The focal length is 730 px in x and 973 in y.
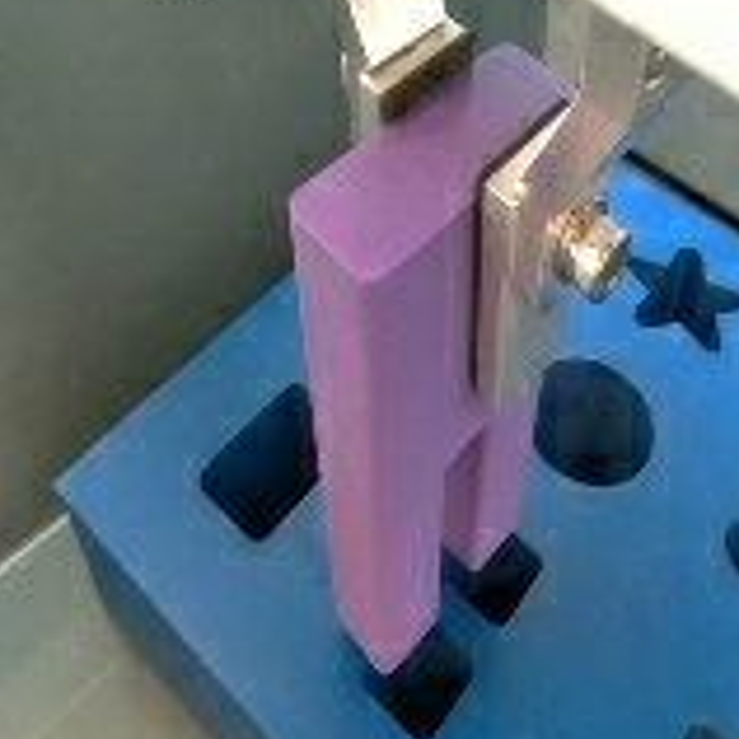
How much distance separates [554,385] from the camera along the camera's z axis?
25.1cm

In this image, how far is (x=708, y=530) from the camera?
8.12 inches

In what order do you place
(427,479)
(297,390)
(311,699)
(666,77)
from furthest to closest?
(297,390) > (311,699) > (427,479) > (666,77)

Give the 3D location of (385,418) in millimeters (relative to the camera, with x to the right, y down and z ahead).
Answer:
(3, 7, 133)

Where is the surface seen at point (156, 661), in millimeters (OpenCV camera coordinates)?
(-67, 70, 233)

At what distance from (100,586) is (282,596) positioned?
7.5 centimetres

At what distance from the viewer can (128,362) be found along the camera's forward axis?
0.930 ft

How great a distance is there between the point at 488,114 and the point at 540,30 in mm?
288

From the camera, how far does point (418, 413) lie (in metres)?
0.14

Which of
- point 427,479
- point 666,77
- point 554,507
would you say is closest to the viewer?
point 666,77

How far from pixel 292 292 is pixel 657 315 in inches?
5.64

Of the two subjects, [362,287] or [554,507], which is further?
[554,507]

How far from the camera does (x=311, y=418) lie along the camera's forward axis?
24.6 centimetres

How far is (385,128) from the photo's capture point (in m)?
0.13

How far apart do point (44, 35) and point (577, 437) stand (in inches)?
7.98

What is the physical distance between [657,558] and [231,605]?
120mm

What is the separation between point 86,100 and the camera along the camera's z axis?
253mm

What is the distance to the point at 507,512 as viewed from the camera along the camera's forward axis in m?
0.19

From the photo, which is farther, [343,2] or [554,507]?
[554,507]

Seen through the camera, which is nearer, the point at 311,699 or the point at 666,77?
the point at 666,77

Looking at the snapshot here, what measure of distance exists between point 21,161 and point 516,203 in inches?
7.36

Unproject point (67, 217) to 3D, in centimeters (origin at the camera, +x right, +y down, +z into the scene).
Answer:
(-10.0, -3.8, 25.7)

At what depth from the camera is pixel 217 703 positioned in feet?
0.65
